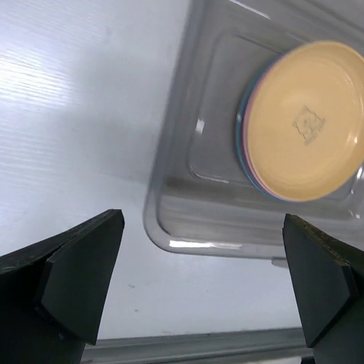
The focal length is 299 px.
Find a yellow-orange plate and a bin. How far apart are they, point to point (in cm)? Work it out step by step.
Yellow-orange plate: pixel (312, 129), depth ≈ 39.5 cm
Bin: pixel (199, 220), depth ≈ 40.2 cm
Offset in the image plane ≈ 19.3 cm
Depth offset = 40.2 − 39.5 = 0.7 cm
Total distance = √(offset in the image plane² + depth offset²) = √(19.3² + 0.7²) = 19.3 cm
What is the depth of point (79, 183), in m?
0.331
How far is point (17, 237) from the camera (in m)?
0.323
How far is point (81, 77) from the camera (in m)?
0.302
